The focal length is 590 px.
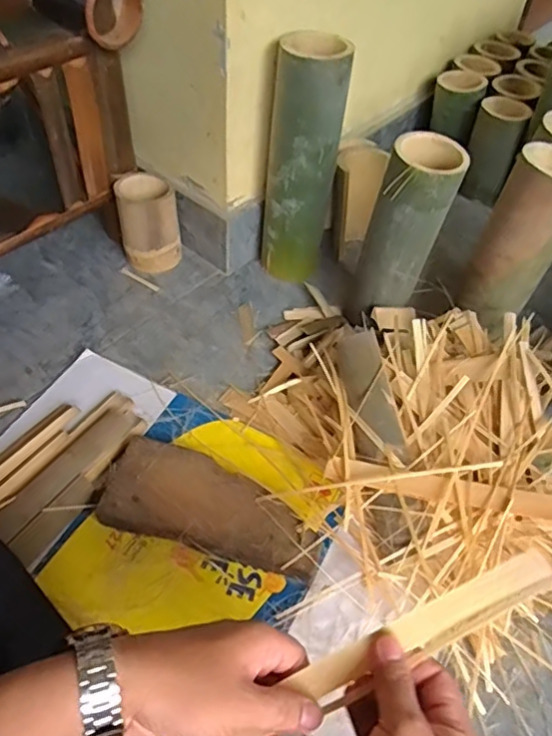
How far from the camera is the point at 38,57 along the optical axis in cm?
69.3

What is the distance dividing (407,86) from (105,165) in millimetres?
598

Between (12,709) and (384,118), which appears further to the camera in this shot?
(384,118)

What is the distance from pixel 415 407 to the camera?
685mm

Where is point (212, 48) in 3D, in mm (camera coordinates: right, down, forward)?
(-76, -381, 708)

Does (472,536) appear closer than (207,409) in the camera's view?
Yes

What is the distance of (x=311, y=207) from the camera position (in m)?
0.84

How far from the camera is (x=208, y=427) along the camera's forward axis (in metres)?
0.73

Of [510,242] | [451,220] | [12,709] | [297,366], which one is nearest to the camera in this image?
[12,709]

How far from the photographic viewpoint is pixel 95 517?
64.3 centimetres

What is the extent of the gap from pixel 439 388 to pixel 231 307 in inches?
13.30

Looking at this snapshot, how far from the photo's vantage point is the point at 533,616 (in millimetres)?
586

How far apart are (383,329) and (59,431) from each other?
0.42 m

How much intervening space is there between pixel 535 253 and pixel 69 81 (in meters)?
0.60

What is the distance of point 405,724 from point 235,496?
32.9cm

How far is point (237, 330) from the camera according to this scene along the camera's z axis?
841 millimetres

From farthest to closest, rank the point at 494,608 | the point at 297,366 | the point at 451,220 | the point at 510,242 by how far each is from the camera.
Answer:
the point at 451,220 → the point at 297,366 → the point at 510,242 → the point at 494,608

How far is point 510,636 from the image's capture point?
0.59 m

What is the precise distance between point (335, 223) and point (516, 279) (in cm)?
31.2

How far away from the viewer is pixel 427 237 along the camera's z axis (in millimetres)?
717

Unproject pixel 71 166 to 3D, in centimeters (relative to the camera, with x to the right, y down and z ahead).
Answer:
(-28.0, -27.7, 80.9)

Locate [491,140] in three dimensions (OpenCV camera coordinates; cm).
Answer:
(38.2, -40.4, 105.1)
